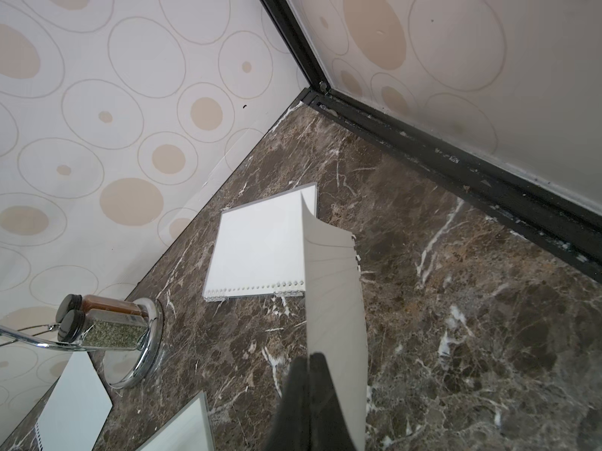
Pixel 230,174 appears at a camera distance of 57.0 cm.
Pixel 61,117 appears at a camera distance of 39.5 cm.
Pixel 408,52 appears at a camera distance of 29.0 cm.
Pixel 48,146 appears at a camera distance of 40.6 cm.
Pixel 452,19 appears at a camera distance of 22.1 cm.
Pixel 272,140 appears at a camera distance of 49.9 cm.
